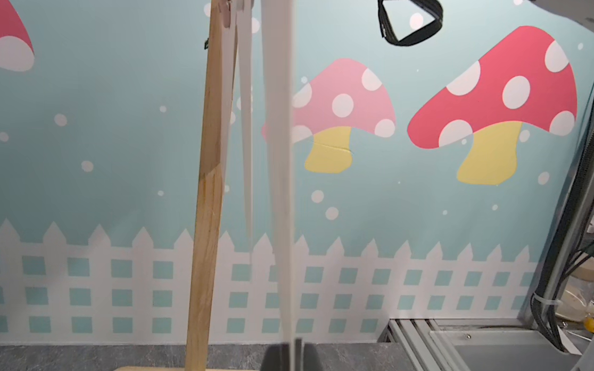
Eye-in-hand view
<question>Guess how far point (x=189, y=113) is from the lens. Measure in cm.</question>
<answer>About 47.7 cm from the camera.</answer>
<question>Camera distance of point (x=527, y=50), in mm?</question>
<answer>531 mm.</answer>
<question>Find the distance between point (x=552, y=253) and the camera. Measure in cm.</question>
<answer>The camera is 66.1 cm from point (x=552, y=253).</answer>
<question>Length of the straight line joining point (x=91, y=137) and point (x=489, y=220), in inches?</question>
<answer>About 25.1 in.</answer>
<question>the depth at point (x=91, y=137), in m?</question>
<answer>Point (x=91, y=137) sits about 0.466 m away.</answer>
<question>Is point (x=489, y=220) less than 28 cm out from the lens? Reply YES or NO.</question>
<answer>NO</answer>
